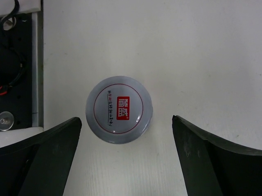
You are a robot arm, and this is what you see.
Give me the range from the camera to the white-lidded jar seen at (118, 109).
13.9 centimeters
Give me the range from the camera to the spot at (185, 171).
11.5 centimeters
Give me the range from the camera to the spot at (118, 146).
22.9 centimeters
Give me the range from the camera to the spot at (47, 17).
28.1 centimeters
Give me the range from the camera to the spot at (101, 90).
14.4 centimeters
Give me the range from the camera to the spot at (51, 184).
9.5 centimeters
